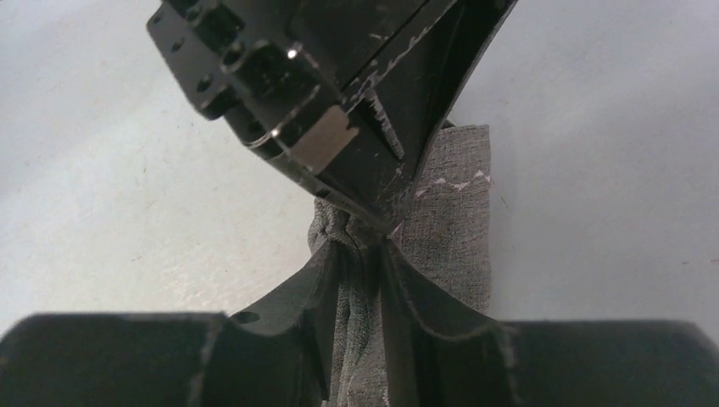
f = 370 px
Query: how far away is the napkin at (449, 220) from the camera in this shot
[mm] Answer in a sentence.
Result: I'd say 158 mm.
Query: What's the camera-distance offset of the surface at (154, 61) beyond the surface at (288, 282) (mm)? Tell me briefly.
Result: by 111 mm
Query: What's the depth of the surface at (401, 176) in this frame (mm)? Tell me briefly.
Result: 118 mm or so.
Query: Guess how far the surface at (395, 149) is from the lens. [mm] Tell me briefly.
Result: About 106 mm.
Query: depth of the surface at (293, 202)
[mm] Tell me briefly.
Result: Somewhere near 196 mm.
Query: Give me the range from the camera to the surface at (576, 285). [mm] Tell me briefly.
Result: 184 mm or so.
